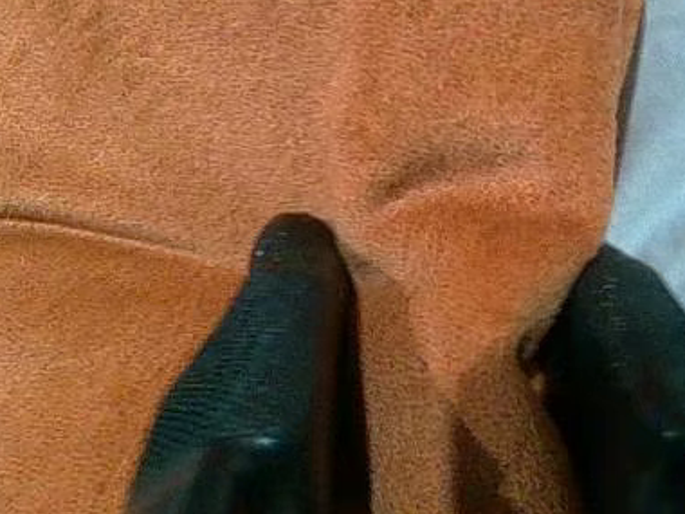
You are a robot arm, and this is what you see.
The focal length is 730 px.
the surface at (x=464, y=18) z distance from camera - 80 mm.
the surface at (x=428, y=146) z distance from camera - 82 mm.
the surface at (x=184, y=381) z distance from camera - 71 mm.
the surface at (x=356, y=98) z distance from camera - 88 mm.
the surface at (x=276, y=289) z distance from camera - 80 mm.
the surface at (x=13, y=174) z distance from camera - 121 mm.
